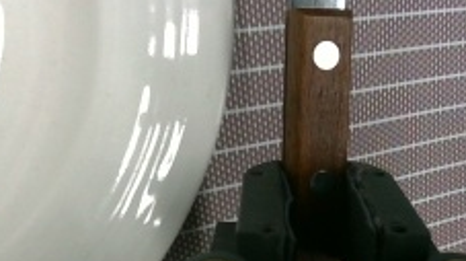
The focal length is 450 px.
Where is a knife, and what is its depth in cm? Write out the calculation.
Pixel: (321, 17)
Endpoints: (284, 167), (344, 169)
Span in the image = √((344 - 284)² + (169 - 167)²) = 60 px
True span ≈ 1.2 cm
Depth = focal length × true span / span in the image = 450 × 1.2 / 60 = 9.0 cm
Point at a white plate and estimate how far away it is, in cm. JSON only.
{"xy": [35, 35], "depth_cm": 10.6}
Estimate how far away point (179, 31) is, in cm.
10.3
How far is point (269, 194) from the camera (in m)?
0.086
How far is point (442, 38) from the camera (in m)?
0.174
